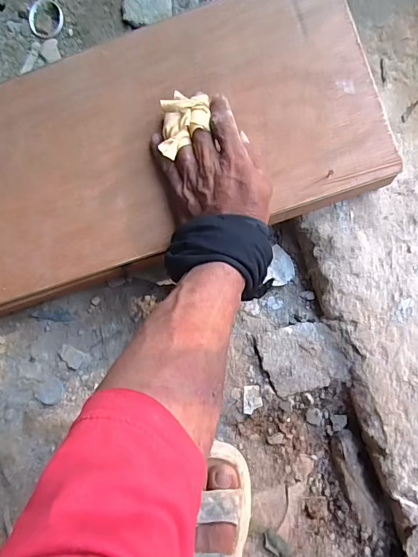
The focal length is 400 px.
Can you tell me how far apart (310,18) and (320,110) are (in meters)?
0.103

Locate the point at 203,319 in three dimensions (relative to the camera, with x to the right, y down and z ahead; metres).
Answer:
(-0.004, 0.030, 0.296)

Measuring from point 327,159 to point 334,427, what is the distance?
306 millimetres

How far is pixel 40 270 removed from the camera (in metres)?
0.445

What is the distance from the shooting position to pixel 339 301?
45.1 centimetres

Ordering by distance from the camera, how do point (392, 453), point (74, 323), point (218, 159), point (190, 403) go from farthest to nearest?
point (74, 323), point (392, 453), point (218, 159), point (190, 403)

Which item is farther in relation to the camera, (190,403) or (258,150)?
(258,150)

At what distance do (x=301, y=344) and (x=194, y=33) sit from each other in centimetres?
37.3

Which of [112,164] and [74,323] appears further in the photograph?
[74,323]

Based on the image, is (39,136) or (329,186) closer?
(329,186)

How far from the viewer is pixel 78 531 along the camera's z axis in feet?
0.527

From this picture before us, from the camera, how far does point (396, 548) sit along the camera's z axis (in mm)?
445

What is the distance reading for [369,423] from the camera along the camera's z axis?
17.33 inches

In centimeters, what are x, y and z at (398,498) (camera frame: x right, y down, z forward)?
(20.6, 23.9, 43.1)

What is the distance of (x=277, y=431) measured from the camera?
47.1 centimetres

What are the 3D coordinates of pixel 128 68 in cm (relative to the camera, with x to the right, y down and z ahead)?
(-9.0, -23.6, 44.3)

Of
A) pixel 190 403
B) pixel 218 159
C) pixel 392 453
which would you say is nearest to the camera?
pixel 190 403

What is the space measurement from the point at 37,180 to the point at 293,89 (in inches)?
11.98

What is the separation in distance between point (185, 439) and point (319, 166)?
308 millimetres

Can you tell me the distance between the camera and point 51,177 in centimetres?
45.2

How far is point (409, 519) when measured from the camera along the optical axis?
0.427 m

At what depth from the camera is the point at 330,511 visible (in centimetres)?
46.2

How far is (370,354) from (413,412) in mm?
74
